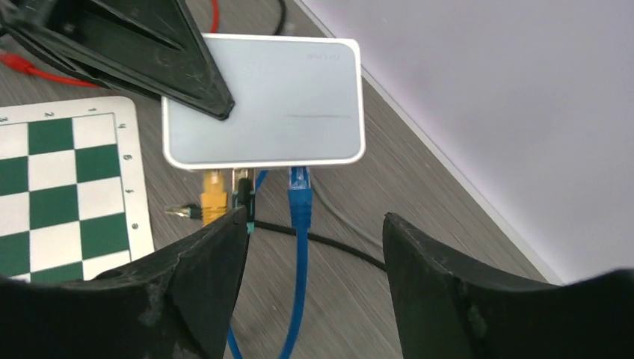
(1) how far forward along the gripper's pointing direction is the yellow connector at pixel 214,196 relative to the finger tips
Solution: Around 1.8 cm to go.
(2) is the yellow connector at pixel 214,196 left of the jaws
Solution: yes
